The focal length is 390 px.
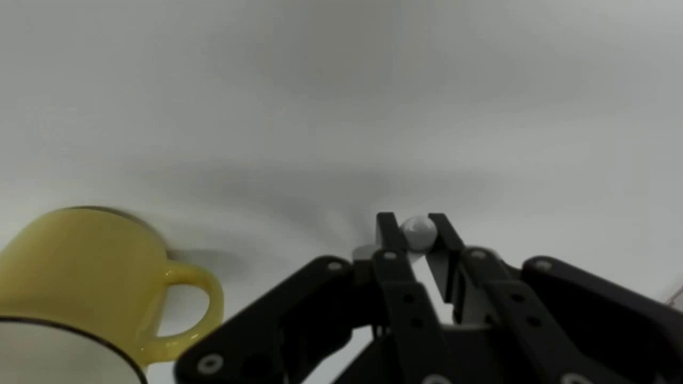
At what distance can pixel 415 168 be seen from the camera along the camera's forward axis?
0.247 m

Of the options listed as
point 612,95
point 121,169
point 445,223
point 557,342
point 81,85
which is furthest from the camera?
point 612,95

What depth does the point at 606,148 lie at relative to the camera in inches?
10.35

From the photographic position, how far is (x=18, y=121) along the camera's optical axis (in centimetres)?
19.2

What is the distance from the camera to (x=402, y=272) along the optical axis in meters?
0.119

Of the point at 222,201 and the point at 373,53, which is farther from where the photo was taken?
the point at 222,201

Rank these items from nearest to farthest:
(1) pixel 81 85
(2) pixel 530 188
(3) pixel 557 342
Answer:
1. (3) pixel 557 342
2. (1) pixel 81 85
3. (2) pixel 530 188

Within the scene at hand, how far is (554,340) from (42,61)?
227mm

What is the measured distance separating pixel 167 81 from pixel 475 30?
160mm

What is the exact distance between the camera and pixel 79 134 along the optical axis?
0.659 ft

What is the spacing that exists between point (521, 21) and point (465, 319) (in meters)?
0.166

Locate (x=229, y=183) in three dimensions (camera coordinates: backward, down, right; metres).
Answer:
(-0.230, -0.006, -0.067)

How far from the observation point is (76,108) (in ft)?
0.636

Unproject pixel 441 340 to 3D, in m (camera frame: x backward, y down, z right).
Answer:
(-0.082, 0.031, 0.020)

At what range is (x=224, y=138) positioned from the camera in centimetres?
21.5

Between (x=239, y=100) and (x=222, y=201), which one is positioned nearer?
(x=239, y=100)

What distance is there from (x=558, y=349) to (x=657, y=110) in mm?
251

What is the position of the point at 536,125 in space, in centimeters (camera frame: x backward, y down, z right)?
(-24.5, -4.3, 12.0)

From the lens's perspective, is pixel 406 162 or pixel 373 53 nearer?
pixel 373 53

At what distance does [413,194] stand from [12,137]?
222mm

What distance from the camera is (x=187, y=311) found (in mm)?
274

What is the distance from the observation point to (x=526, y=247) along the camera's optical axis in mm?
302

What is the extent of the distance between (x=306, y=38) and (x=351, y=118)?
0.162 ft
